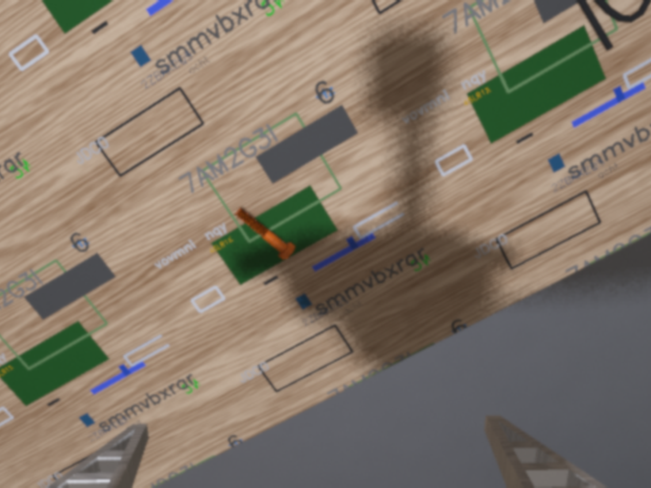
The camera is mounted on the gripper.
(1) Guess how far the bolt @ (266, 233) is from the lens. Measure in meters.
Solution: 0.444 meters
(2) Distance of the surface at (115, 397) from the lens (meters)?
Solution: 0.500 meters
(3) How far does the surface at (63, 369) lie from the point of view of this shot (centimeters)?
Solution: 48.9 centimeters
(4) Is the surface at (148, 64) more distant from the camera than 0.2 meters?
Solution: Yes
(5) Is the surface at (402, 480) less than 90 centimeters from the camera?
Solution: No
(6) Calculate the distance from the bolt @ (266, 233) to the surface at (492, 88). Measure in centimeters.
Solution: 19.7 centimeters
